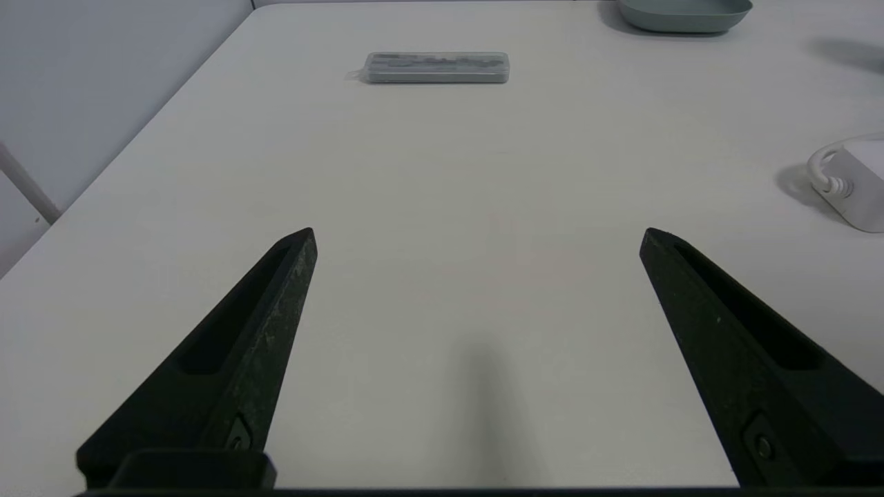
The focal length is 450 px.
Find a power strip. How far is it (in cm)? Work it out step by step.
Pixel: (860, 187)
Endpoints: (845, 139), (845, 221)
Apparent size = 221 - 139 = 82 px
True size ≈ 4.9 cm
Distance from the camera = focal length × true size / apparent size = 450 × 4.9 / 82 = 26.9 cm
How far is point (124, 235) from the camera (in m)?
0.26
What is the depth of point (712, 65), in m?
0.41
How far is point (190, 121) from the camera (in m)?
0.35
